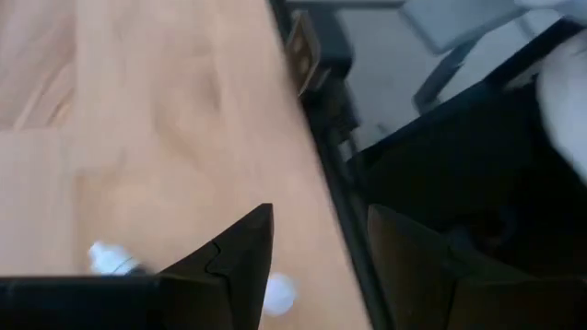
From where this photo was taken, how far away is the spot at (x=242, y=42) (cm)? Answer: about 25.0 centimeters
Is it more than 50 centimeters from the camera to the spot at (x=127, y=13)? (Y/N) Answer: N
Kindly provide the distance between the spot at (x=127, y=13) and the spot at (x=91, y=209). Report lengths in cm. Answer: about 16.3 centimeters
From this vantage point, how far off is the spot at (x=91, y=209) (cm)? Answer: about 17.2 centimeters
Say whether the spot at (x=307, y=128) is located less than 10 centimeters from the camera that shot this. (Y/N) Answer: N
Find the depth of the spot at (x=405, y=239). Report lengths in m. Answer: about 0.077 meters
